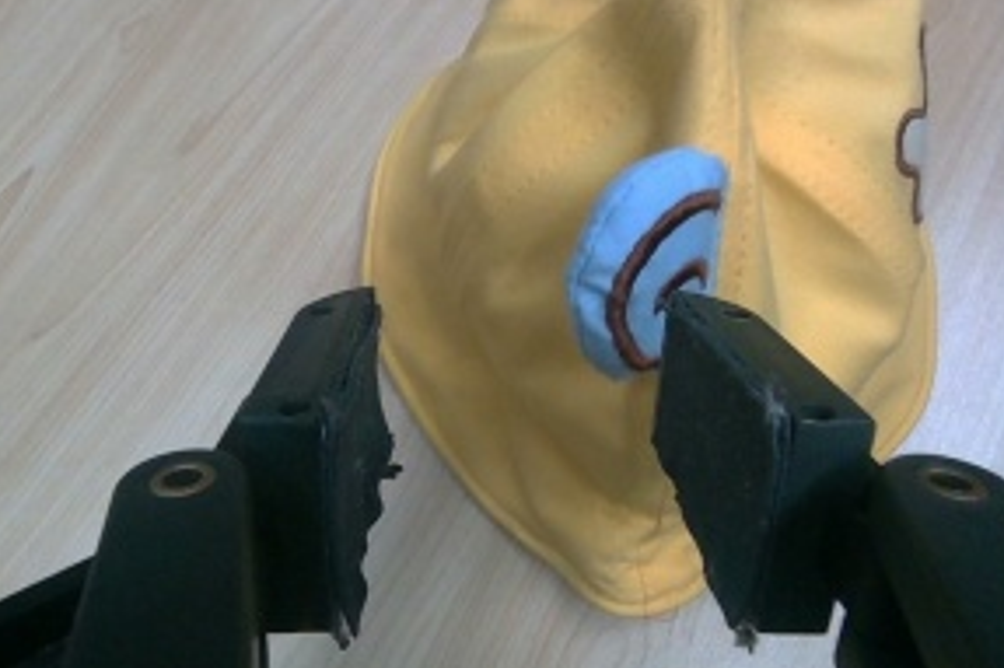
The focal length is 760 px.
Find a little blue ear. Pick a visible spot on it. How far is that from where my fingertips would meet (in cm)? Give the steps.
Where the fingertips would meet: at (519, 343), depth ~ 11.2 cm
Little blue ear: at (648, 239), depth ~ 12.9 cm
Forward = object depth - fingertip depth = 12.9 - 11.2 = 1.7 cm
Right of the fingertips ~ 2.4 cm
Down from the fingertips ~ -1.7 cm
Straight-line distance = sqrt(forward**2 + right**2 + down**2) = sqrt(1.7**2 + 2.4**2 + (-1.7)**2) = 3.4 cm
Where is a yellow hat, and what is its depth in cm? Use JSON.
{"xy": [536, 187], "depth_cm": 17.9}
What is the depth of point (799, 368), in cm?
8.4
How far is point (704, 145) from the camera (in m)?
0.147
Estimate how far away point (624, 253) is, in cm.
12.9
